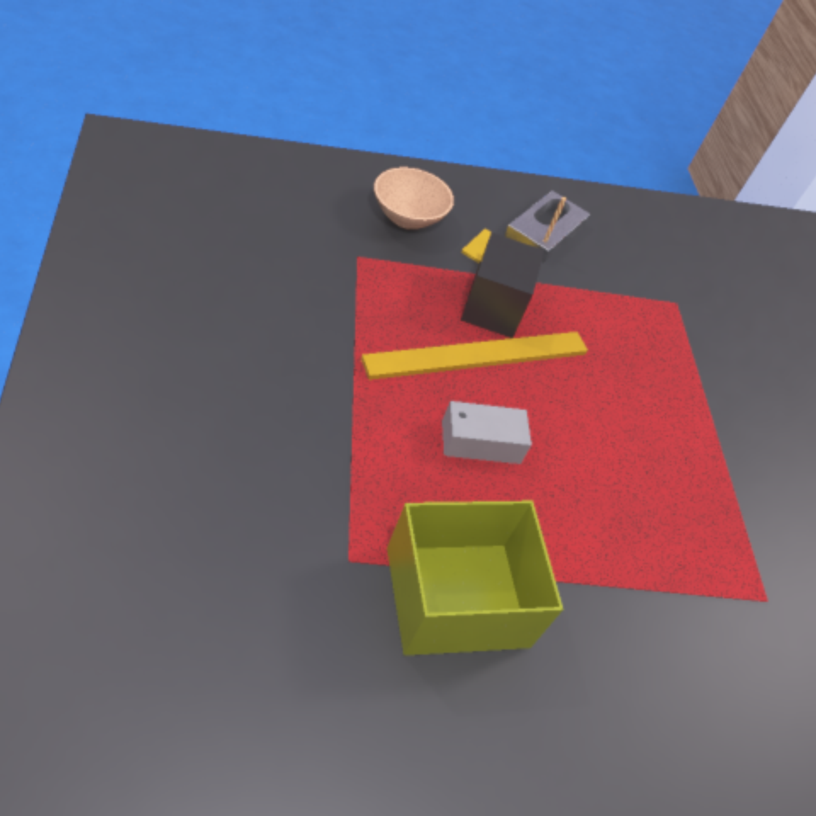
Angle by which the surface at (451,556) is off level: 2°
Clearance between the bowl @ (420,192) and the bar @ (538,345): 144 millimetres
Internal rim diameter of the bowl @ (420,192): 77 millimetres
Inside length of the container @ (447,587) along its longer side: 91 millimetres
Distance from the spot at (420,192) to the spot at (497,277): 180 millimetres
